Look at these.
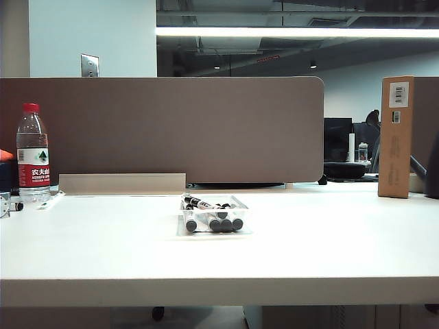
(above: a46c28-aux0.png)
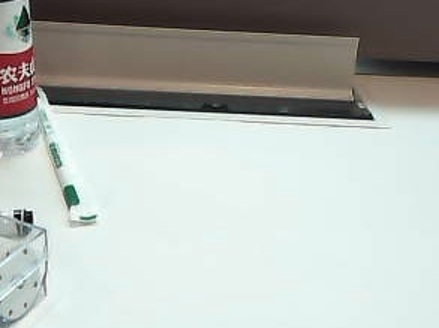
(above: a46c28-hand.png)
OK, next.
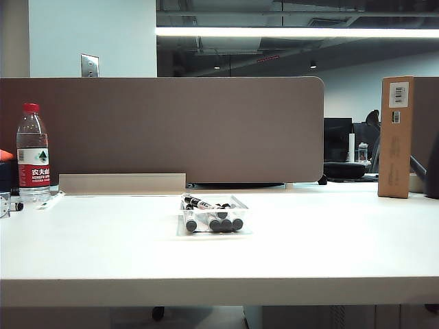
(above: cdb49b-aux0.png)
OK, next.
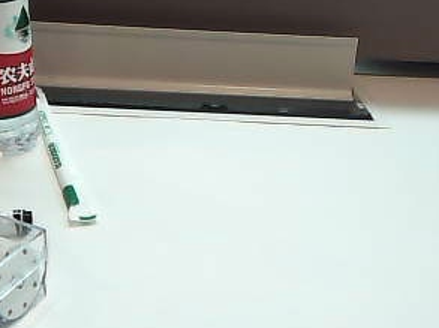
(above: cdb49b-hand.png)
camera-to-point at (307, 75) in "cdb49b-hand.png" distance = 72.7cm
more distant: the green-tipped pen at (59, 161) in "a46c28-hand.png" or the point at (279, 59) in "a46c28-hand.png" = the point at (279, 59) in "a46c28-hand.png"
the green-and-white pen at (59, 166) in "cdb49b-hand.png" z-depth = 51.2cm
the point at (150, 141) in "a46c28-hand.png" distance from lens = 57.6cm
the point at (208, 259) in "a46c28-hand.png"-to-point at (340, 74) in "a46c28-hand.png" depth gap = 30.3cm
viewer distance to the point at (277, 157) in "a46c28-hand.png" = 56.6cm
